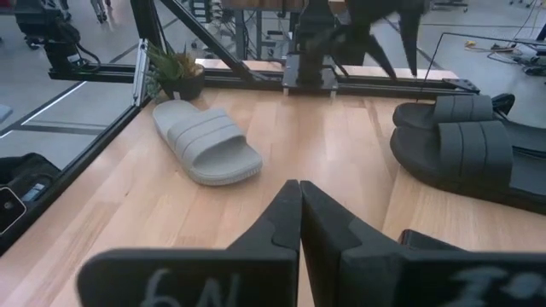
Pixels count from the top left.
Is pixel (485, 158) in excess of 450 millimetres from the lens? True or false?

False

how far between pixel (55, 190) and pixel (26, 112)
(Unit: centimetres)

254.7 centimetres

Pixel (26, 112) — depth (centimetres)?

Pixel (26, 112) sits about 223.8 centimetres away.

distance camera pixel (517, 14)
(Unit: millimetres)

I'd estimate 4142 millimetres.

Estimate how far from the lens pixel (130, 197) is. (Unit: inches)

It's 15.0 inches away.

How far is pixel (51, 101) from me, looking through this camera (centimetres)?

238.9 centimetres or so.

